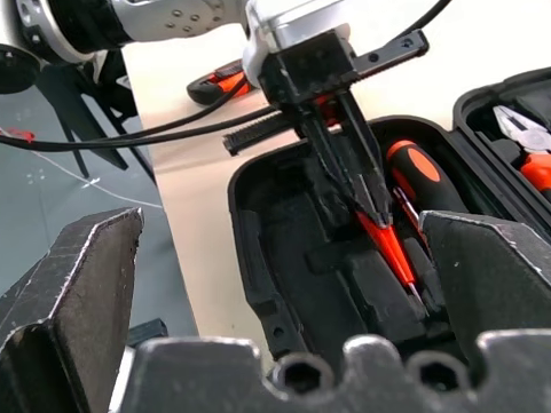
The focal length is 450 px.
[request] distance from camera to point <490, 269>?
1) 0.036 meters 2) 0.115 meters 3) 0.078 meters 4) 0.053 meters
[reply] 3) 0.078 meters
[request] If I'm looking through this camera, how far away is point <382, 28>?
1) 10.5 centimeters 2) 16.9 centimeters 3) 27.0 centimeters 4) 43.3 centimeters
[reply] 4) 43.3 centimeters
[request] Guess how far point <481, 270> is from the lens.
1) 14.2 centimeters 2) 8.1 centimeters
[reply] 2) 8.1 centimeters
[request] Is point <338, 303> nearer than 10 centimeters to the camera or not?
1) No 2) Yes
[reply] 1) No
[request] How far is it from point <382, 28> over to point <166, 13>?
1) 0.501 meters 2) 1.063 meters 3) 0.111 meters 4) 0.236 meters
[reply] 4) 0.236 meters
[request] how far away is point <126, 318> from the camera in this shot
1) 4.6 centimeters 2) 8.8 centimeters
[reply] 2) 8.8 centimeters
